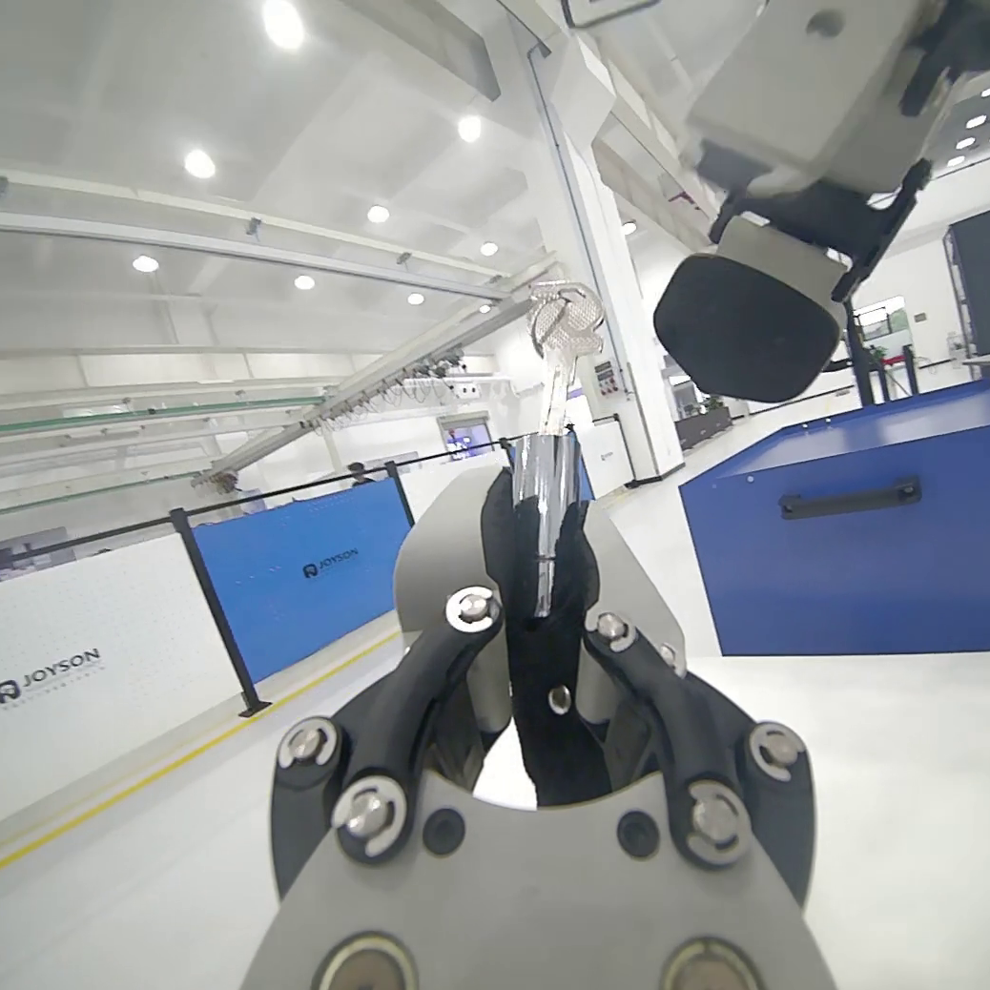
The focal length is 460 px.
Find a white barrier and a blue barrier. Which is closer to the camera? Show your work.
White barrier: pixel (86, 659), depth ≈ 229.0 cm
Blue barrier: pixel (301, 575), depth ≈ 310.9 cm
Compare the depths: 229.0 < 310.9
Answer: white barrier
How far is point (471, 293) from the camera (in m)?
5.809
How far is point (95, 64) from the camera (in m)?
2.385
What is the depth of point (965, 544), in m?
0.456
